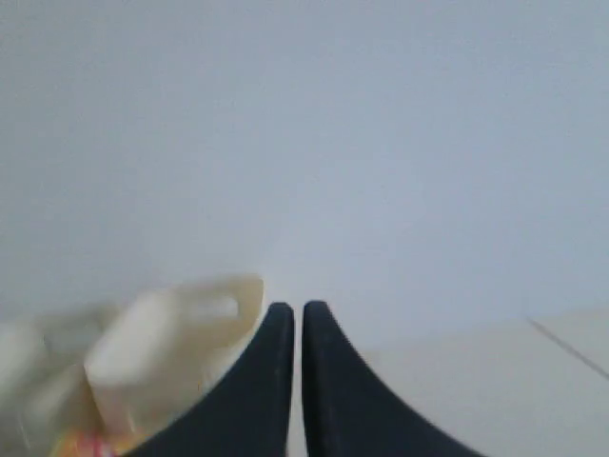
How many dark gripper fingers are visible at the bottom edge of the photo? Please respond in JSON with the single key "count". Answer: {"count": 2}
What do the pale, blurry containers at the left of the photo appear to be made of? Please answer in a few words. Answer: Possibly plastic, though the blur makes it uncertain
Give the depth of the spot at pixel (481,210) relative to the camera. Answer in centimeters. Answer: 67.8 cm.
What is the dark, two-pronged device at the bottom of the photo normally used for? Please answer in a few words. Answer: Grasping and holding objects
I want to know how far the wall @ (304,114) is from the spot at pixel (507,420). Answer in centimeters. Answer: 43.4 cm.
